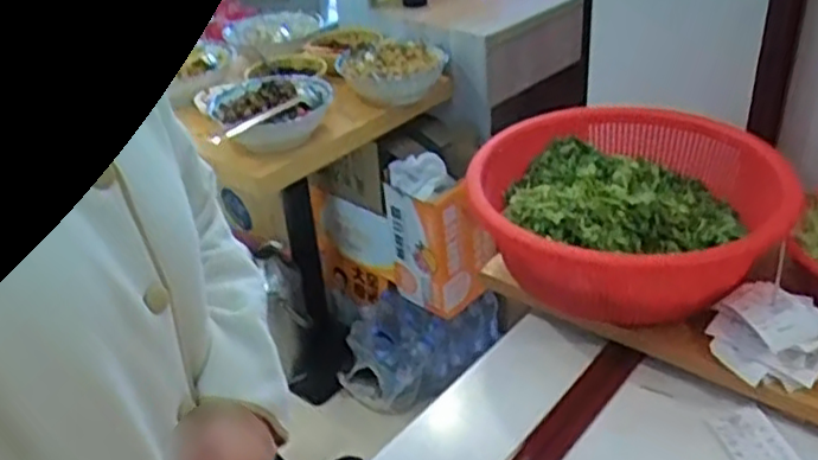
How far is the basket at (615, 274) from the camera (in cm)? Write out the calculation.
Endpoints: (468, 199), (804, 199)
Actual span ≈ 34.3 cm
Span in pixels = 804 − 468 = 336 px
Focal length ≈ 800 px
Depth = focal length × actual span / span in pixels = 800 × 34.3 / 336 = 81.7 cm
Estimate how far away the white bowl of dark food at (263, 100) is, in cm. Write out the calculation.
Endpoints: (196, 107), (332, 87)
Actual span ≈ 24.5 cm
Span in pixels = √((332 − 196)² + (107 − 87)²) = 137 px
Depth = focal length × actual span / span in pixels = 800 × 24.5 / 137 = 143.1 cm
